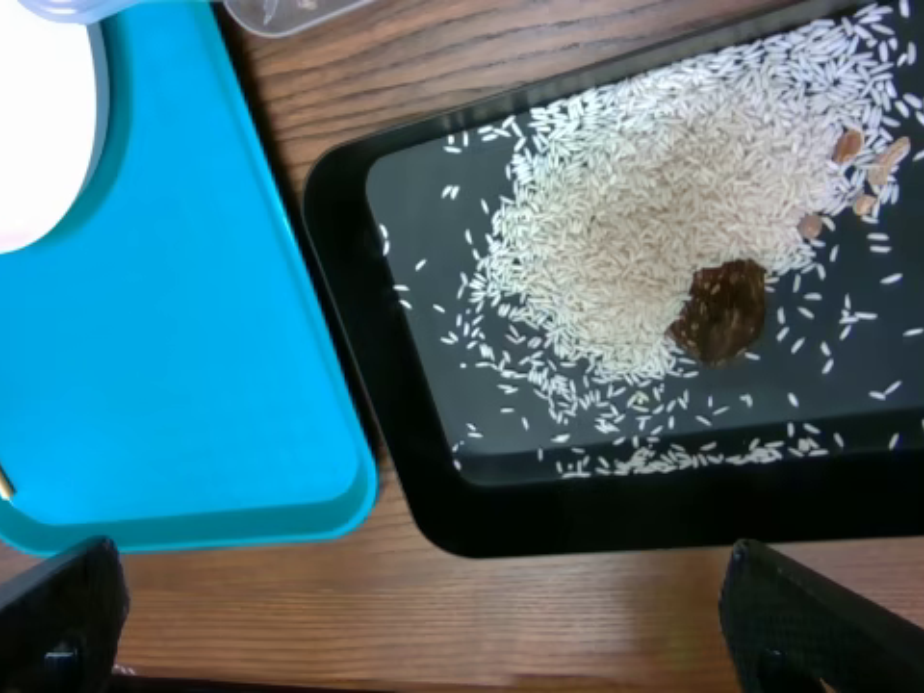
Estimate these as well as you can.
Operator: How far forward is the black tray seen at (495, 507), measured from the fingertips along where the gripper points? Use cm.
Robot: Approximately 17.1 centimeters.
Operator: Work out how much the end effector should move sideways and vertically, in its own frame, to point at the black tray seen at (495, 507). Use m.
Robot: Move 0.035 meters to the right and 0.127 meters down.
